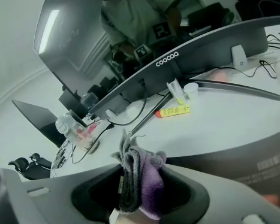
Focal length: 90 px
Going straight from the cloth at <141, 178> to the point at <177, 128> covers 11.3 cm.
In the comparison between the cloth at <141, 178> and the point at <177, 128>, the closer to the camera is the cloth at <141, 178>.
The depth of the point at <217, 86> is 15.1 cm.
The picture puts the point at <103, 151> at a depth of 26.9 cm.
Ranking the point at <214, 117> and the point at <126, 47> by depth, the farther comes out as the point at <126, 47>.
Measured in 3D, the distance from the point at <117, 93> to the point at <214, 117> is 21.9 cm.
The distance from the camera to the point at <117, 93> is 23.2 cm.
